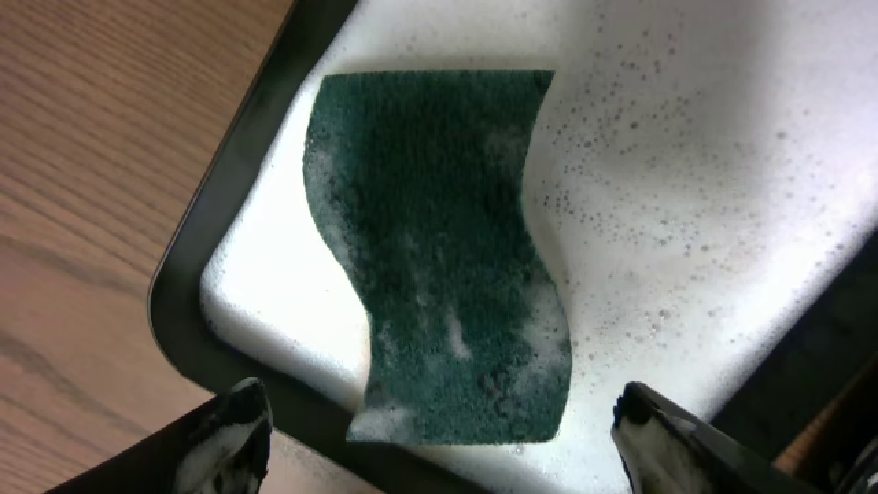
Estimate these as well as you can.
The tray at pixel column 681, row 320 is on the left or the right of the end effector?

Right.

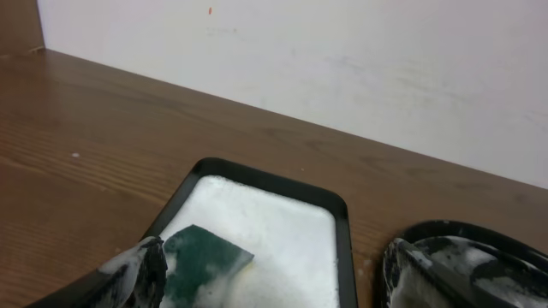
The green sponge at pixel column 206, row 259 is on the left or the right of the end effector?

Left.

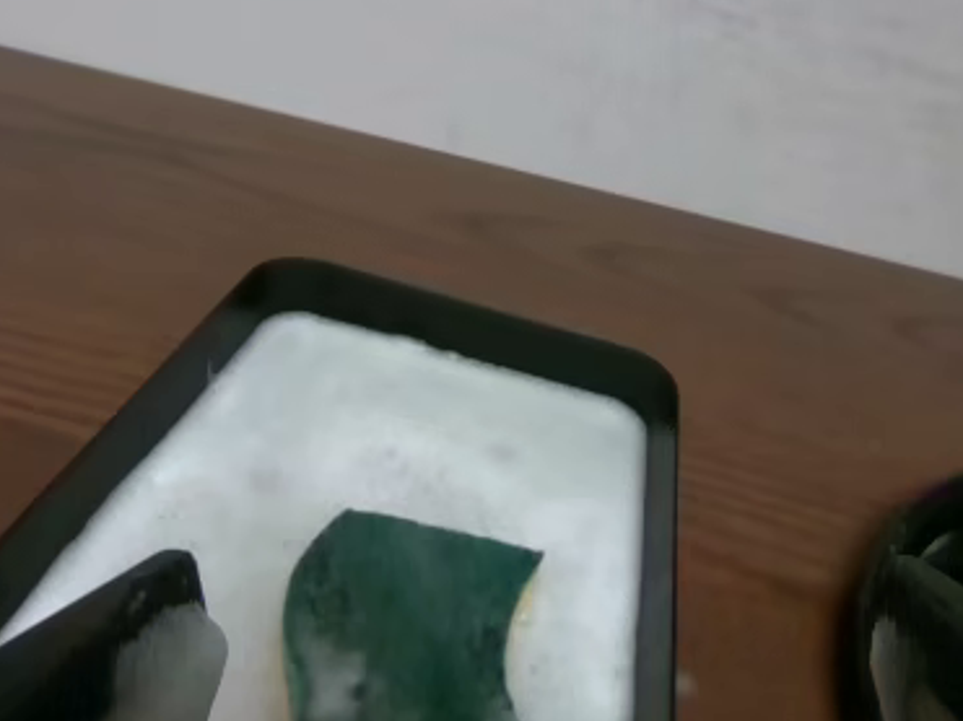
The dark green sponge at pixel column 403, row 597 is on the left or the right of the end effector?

Left.

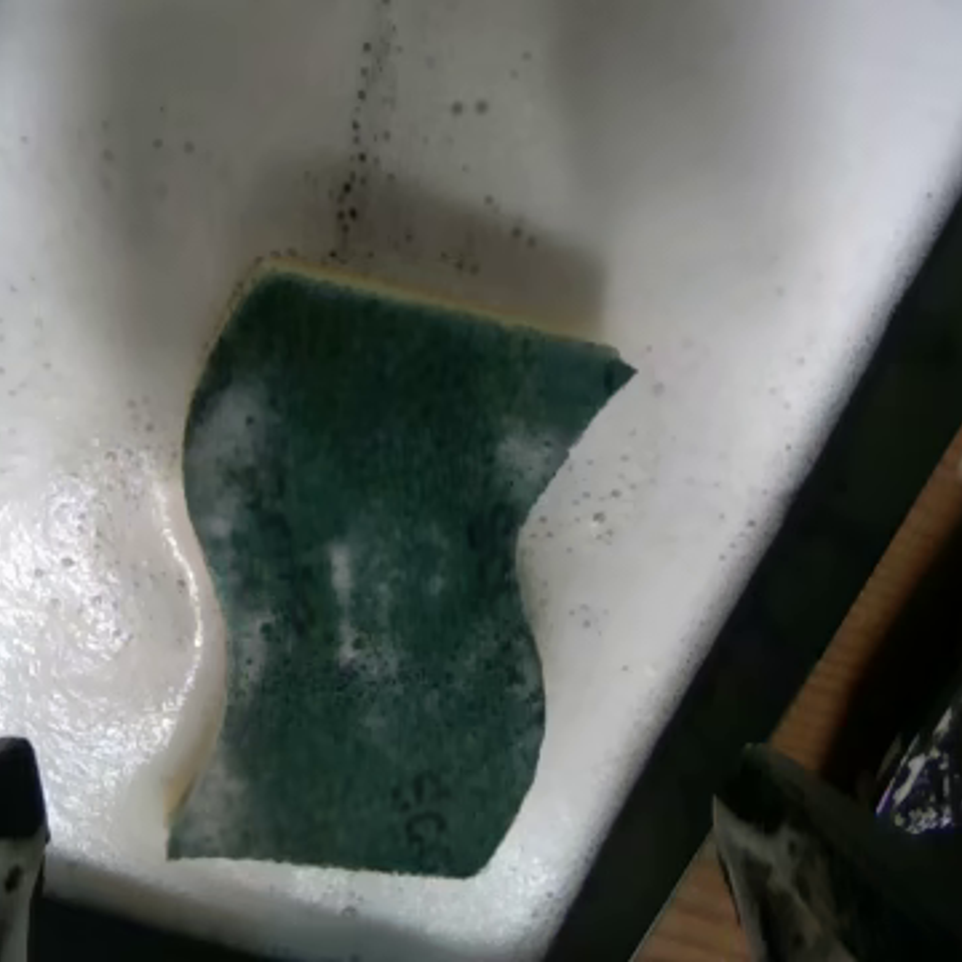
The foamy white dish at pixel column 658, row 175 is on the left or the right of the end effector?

Right.

